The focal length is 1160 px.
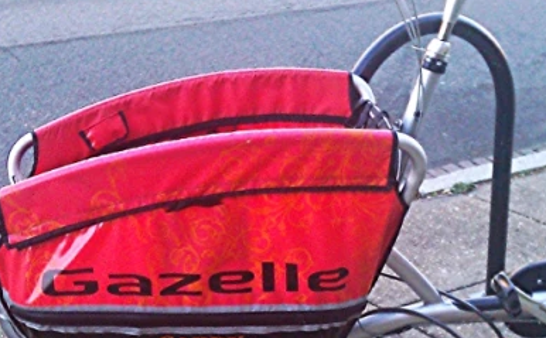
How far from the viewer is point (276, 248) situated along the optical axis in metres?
2.91

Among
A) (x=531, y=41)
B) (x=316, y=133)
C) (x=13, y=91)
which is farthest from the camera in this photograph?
(x=531, y=41)

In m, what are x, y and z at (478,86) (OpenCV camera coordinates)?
(1.27, -0.50, 7.14)

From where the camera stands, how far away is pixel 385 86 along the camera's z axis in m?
4.25

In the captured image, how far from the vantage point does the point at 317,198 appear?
9.43ft

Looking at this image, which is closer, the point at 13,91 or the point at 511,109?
the point at 511,109

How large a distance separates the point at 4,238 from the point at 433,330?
1.62m

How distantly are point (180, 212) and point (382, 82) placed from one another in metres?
1.53

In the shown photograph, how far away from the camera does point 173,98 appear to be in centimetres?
340

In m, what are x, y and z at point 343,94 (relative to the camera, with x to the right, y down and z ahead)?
(0.21, -0.22, 3.46)

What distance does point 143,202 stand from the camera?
9.36ft

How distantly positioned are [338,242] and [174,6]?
6.39m

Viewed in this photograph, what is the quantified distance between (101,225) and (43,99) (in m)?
4.03

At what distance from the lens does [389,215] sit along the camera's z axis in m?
2.93

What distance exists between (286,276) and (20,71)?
186 inches

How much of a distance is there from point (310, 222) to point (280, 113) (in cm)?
63

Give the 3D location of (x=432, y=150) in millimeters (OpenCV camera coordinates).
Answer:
(830, -96, 6043)

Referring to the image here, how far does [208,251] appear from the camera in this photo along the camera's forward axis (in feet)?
9.50

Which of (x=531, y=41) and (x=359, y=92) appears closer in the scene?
(x=359, y=92)

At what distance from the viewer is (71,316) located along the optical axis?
117 inches

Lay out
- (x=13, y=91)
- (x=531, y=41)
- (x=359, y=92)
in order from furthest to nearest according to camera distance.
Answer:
1. (x=531, y=41)
2. (x=13, y=91)
3. (x=359, y=92)

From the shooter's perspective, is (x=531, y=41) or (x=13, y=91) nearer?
(x=13, y=91)

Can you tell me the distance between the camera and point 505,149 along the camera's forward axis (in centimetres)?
363
